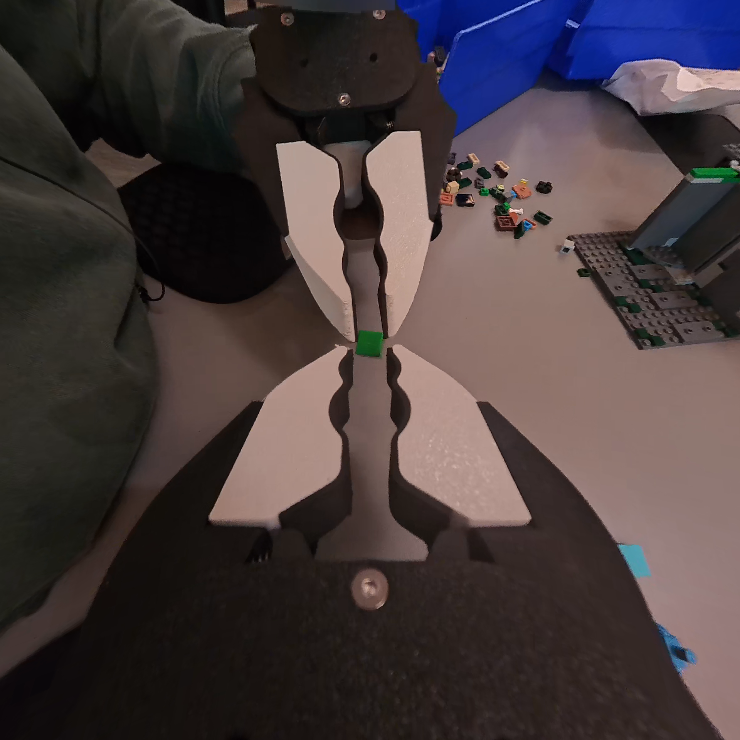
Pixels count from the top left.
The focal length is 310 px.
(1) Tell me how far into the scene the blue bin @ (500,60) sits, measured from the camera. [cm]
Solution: About 33.7 cm.
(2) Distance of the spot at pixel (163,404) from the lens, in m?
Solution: About 0.203 m.
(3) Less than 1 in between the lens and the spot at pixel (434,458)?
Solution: No.
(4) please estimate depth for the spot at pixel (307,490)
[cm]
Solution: About 6.9 cm.
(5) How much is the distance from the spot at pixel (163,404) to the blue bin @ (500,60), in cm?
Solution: About 47.2 cm.
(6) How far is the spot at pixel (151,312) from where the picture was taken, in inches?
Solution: About 9.3 in.
